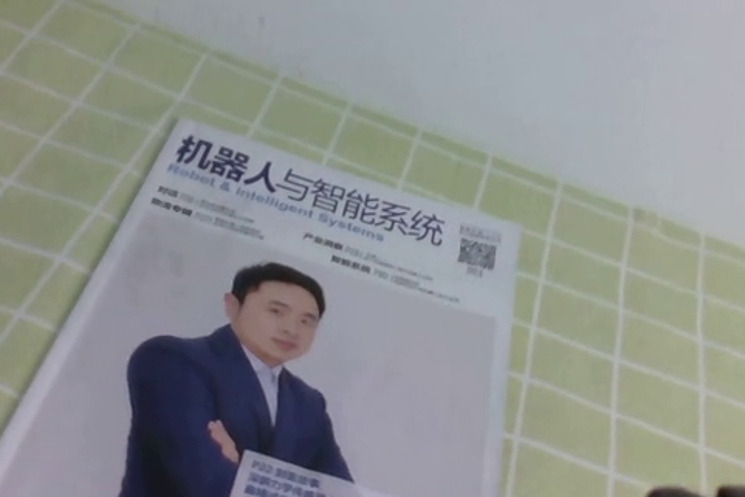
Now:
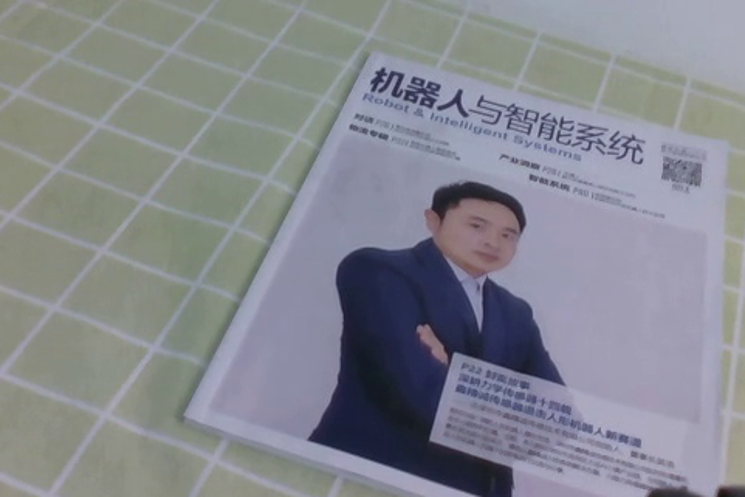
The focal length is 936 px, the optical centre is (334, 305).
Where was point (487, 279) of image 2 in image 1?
[283, 369]
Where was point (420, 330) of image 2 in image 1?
[211, 426]
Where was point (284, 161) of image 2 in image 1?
[80, 237]
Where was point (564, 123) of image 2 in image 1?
[369, 200]
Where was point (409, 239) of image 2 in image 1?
[206, 325]
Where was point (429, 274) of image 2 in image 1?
[225, 365]
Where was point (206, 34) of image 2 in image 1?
[3, 91]
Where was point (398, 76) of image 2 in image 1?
[206, 146]
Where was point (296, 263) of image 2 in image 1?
[86, 354]
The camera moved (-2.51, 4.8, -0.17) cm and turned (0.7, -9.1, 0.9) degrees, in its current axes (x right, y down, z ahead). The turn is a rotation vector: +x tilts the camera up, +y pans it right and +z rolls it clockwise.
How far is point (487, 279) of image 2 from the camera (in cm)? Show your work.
Same point in image 1: (283, 369)
Lens distortion: small
Without the rotation = (283, 369) rotated by (-0.7, 9.1, -0.9) degrees = (433, 380)
Parallax in y = 380 - 279 = 101 px
Pixels from centre = 380 - 305 = 75 px
Depth = (focal length * move down - pixels from centre * move ahead) / parallax = (936 * 4.8 - 75 * (-0.17)) / 101 = (4492.8 - (-12.75)) / 101 = 4505.55 / 101 = 44.6 cm
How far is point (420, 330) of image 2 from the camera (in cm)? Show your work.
Same point in image 1: (211, 426)
Lens distortion: small
Without the rotation = (211, 426) rotated by (-0.7, 9.1, -0.9) degrees = (362, 437)
Parallax in y = 437 - 330 = 107 px
Pixels from centre = 437 - 305 = 132 px
Depth = (focal length * move down - pixels from centre * move ahead) / parallax = (936 * 4.8 - 132 * (-0.17)) / 107 = (4492.8 - (-22.44)) / 107 = 4515.24 / 107 = 42.2 cm
